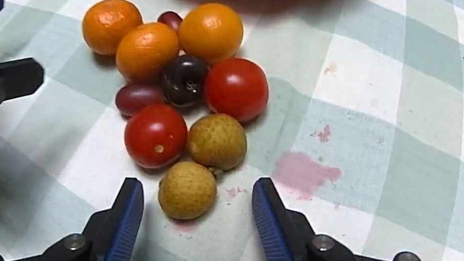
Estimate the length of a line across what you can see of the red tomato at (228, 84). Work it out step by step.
Physical size ~ 3.2 cm
Opposite edges: (206, 75), (267, 100)
Size in the image = sqrt((267 - 206)**2 + (100 - 75)**2) = 66 px
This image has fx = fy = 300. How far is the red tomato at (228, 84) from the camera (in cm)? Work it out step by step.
Distance = focal length * physical size / size in the image = 300 * 3.2 / 66 = 14.5 cm
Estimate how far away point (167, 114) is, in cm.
14.0
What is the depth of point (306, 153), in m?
0.146
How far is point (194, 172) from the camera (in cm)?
12.7
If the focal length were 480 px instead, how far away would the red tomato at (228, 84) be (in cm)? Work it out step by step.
Distance = focal length * physical size / size in the image = 480 * 3.2 / 66 = 23.3 cm
